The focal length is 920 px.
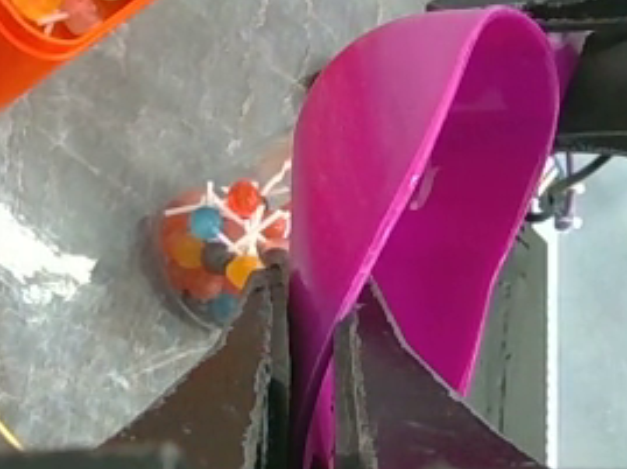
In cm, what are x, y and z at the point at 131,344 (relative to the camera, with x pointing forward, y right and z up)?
(37.8, -7.4, -4.4)

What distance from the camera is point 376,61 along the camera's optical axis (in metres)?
0.163

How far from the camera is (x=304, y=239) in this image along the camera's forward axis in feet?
0.451

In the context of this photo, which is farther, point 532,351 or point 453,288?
point 532,351

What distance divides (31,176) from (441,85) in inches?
10.11

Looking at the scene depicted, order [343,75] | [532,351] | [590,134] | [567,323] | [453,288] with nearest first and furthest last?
1. [343,75]
2. [453,288]
3. [590,134]
4. [532,351]
5. [567,323]

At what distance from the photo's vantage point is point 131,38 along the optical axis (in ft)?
1.442

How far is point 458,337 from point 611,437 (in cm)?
56.7

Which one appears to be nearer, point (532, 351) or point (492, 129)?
point (492, 129)

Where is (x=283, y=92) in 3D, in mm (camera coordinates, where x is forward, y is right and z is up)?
(521, -17, 82)

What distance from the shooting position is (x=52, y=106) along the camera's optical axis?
15.25 inches

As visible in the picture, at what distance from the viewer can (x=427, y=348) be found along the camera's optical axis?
0.175m

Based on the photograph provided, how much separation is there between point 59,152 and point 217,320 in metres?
0.100

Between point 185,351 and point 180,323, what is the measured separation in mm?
12

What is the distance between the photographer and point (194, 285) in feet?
1.264

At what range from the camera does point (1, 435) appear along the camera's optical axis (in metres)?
0.271

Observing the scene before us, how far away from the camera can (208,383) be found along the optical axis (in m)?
0.097

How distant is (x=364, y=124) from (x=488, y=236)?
2.32 inches

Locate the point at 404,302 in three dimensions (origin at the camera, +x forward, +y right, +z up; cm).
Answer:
(18.1, 1.8, -1.3)

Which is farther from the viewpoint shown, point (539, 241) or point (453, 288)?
point (539, 241)

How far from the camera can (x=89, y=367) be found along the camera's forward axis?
1.176 feet

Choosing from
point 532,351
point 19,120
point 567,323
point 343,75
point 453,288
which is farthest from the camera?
point 567,323

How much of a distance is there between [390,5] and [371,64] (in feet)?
1.710
